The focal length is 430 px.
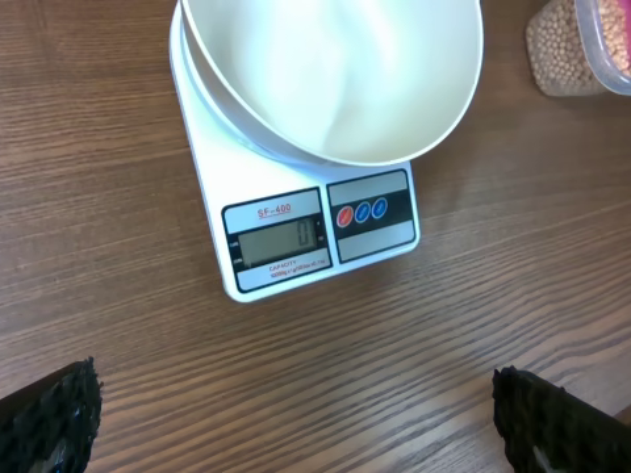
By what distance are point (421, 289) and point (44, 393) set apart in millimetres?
293

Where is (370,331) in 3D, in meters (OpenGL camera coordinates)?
(0.040, -0.070, -0.314)

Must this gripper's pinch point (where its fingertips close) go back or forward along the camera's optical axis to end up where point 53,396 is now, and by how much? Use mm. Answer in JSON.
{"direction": "back", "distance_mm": 19}

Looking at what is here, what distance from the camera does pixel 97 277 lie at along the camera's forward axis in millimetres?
243

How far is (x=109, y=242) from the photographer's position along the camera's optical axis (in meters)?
0.247

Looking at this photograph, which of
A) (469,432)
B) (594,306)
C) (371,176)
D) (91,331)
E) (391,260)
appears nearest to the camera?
(91,331)

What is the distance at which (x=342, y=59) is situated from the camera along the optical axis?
0.277 metres

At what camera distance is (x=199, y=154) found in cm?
25.0

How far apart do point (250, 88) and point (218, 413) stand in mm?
200

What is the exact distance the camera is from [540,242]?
393 mm

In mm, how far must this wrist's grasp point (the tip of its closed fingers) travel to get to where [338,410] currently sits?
224

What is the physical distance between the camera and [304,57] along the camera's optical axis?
0.266 meters

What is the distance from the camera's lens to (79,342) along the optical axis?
0.237 metres

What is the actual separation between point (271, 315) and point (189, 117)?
0.444 ft

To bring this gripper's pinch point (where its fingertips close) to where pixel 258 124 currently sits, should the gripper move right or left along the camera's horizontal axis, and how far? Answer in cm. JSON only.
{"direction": "left", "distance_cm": 2.2}

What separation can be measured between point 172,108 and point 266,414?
0.675 feet

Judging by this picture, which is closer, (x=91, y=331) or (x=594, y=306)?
(x=91, y=331)

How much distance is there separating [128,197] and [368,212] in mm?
156

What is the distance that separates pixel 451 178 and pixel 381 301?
0.121 meters

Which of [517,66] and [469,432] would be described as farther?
[517,66]

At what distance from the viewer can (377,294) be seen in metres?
0.318

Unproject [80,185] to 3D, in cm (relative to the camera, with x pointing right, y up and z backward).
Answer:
(-13.5, 2.9, -24.2)

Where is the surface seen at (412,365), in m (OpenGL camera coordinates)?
(0.074, -0.099, -0.327)

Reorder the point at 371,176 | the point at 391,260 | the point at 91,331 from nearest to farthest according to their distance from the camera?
the point at 91,331 → the point at 371,176 → the point at 391,260

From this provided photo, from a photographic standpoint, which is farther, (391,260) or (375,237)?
(391,260)

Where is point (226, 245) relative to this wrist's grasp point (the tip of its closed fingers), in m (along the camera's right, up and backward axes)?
(-0.051, 0.029, -0.160)

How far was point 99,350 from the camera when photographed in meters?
0.241
